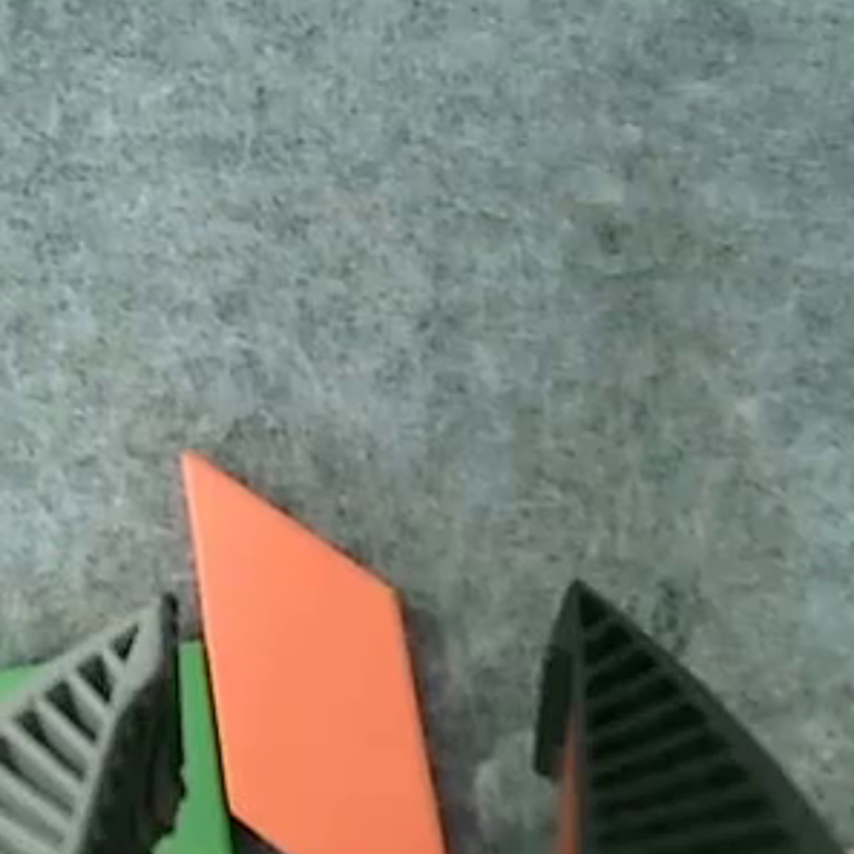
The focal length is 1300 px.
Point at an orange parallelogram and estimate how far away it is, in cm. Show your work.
Pixel: (314, 708)
Endpoints: (218, 736), (422, 699)
Span in pixels = sqrt((422 - 218)^2 + (736 - 699)^2) = 207 px
Physical span ≈ 2.6 cm
Distance from the camera = focal length * physical span / span in pixels = 1300 * 2.6 / 207 = 16.3 cm
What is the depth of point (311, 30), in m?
0.20
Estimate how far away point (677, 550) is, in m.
0.18
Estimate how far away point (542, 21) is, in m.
0.20
